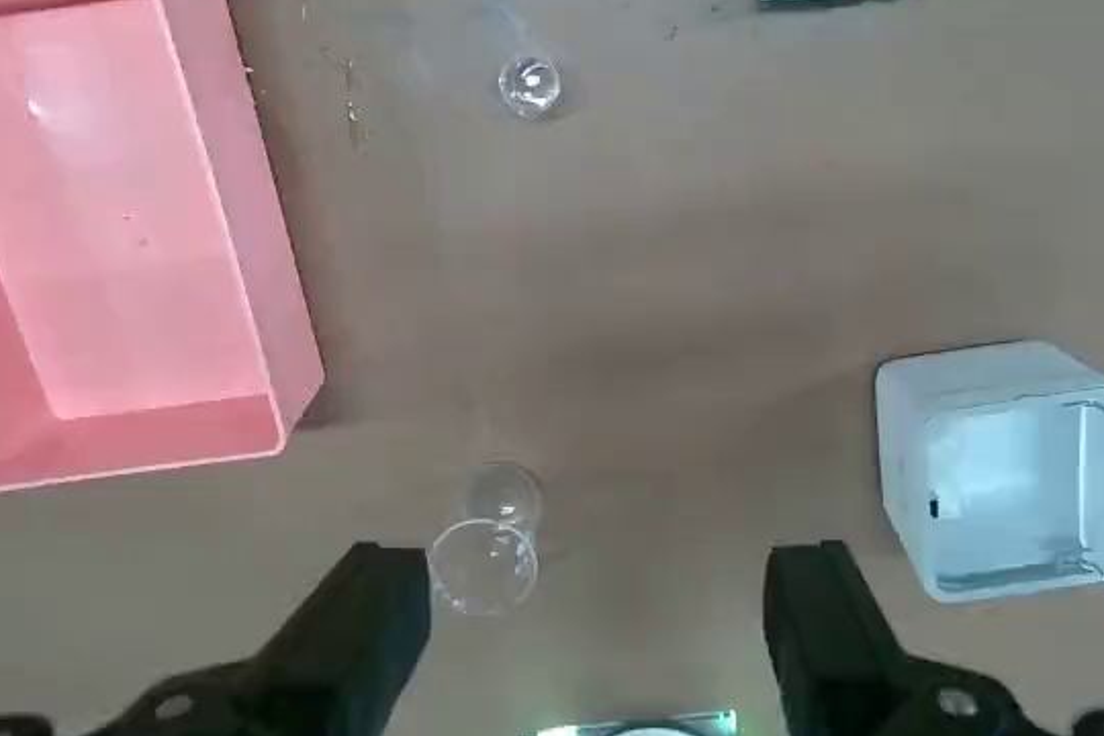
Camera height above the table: 585mm
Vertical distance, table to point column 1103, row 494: 117mm
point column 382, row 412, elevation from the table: 0mm
